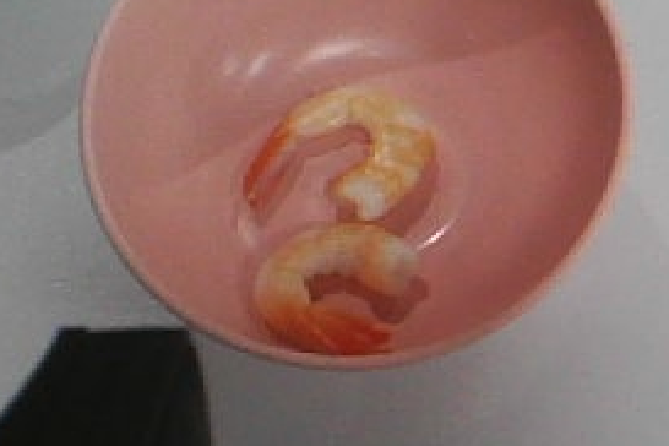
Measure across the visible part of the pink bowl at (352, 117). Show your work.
Real span ≈ 13.3 cm
Endpoints: (84, 117), (626, 117)
Span in pixels = 626 - 84 = 542 px
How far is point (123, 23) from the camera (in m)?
0.308
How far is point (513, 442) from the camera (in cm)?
32.0
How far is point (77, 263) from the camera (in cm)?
34.3
